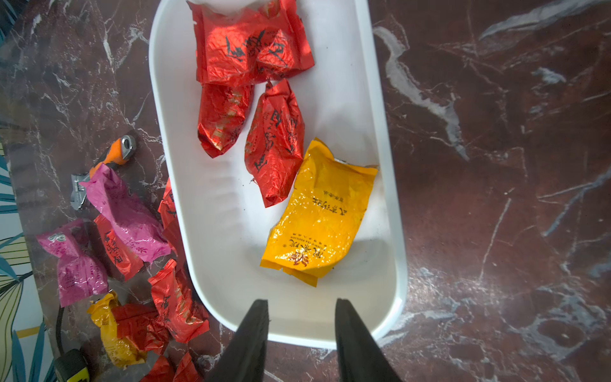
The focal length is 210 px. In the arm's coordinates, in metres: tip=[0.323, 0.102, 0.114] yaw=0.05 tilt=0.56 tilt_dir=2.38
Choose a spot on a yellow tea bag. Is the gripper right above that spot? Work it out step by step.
Yellow tea bag: at (310, 239)
Going straight down, the gripper lands at: (342, 250)
Error right in the image ≈ -0.023 m
Error up in the image ≈ 0.008 m
Image right, in the arm's axes = (cos(yaw), sin(yaw)) = (cos(0.05), sin(0.05)) = (0.999, 0.050)
Image up, in the arm's axes = (-sin(yaw), cos(yaw)) = (-0.050, 0.999)
Move = error right × image right + error up × image up = -0.023 × (0.999, 0.050) + 0.008 × (-0.050, 0.999) = (-0.023, 0.007) m
New position = tip + move = (0.323, 0.102) + (-0.023, 0.007) = (0.300, 0.109) m
Distance to move = √((-0.023)² + 0.007²) = 0.024 m
Lined up (within 0.02 m)? 0.024 ≥ 0.02, so no
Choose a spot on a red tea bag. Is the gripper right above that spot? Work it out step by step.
Red tea bag: at (274, 141)
Going straight down, the gripper lands at: (342, 250)
Error right in the image ≈ -0.048 m
Error up in the image ≈ 0.080 m
Image right, in the arm's axes = (cos(yaw), sin(yaw)) = (cos(0.05), sin(0.05)) = (0.999, 0.050)
Image up, in the arm's axes = (-sin(yaw), cos(yaw)) = (-0.050, 0.999)
Move = error right × image right + error up × image up = -0.048 × (0.999, 0.050) + 0.080 × (-0.050, 0.999) = (-0.052, 0.078) m
New position = tip + move = (0.323, 0.102) + (-0.052, 0.078) = (0.271, 0.180) m
Distance to move = √((-0.052)² + 0.078²) = 0.094 m
Lined up (within 0.02 m)? 0.094 ≥ 0.02, so no
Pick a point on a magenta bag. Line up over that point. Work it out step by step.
Magenta bag: at (81, 273)
Going straight down, the gripper lands at: (342, 250)
Error right in the image ≈ -0.400 m
Error up in the image ≈ -0.091 m
Image right, in the arm's axes = (cos(yaw), sin(yaw)) = (cos(0.05), sin(0.05)) = (0.999, 0.050)
Image up, in the arm's axes = (-sin(yaw), cos(yaw)) = (-0.050, 0.999)
Move = error right × image right + error up × image up = -0.400 × (0.999, 0.050) + (-0.091) × (-0.050, 0.999) = (-0.395, -0.111) m
New position = tip + move = (0.323, 0.102) + (-0.395, -0.111) = (-0.072, -0.009) m
Distance to move = √((-0.395)² + (-0.111)²) = 0.410 m
Lined up to begin with (within 0.02 m)? 0.410 ≥ 0.02, so no
